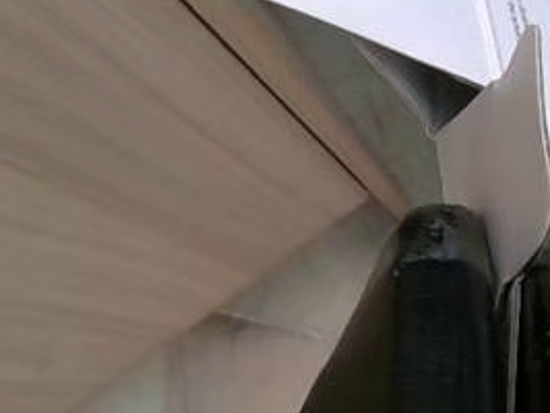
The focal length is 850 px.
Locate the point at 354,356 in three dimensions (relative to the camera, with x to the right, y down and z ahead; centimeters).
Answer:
(0.7, 1.2, 6.8)

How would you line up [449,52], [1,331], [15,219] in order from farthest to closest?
1. [1,331]
2. [15,219]
3. [449,52]

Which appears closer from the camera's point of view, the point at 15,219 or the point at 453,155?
the point at 453,155

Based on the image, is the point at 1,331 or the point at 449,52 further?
the point at 1,331

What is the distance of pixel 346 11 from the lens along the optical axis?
10.4cm

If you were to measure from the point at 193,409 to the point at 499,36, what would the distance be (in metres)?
0.677

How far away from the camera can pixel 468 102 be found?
0.115m

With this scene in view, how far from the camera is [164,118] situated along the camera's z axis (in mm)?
417

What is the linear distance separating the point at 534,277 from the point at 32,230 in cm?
39.3

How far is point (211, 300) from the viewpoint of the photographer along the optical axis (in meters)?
0.659

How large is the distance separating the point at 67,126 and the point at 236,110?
0.090 meters

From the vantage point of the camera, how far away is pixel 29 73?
0.349 metres

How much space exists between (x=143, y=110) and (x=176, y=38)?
1.80 inches

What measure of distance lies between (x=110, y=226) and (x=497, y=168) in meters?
0.399

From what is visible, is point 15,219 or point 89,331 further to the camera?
point 89,331

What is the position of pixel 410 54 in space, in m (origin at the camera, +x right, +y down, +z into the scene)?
(0.017, -0.019, 0.103)

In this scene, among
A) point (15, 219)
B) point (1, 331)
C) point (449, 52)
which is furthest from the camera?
point (1, 331)

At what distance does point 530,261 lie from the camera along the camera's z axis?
7.7 cm

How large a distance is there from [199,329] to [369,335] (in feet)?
2.355

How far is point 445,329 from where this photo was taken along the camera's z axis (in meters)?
0.066

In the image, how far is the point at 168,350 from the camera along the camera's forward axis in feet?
2.570

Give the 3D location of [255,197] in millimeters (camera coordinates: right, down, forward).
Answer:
(-10, -6, 532)

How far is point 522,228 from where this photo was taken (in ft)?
0.266
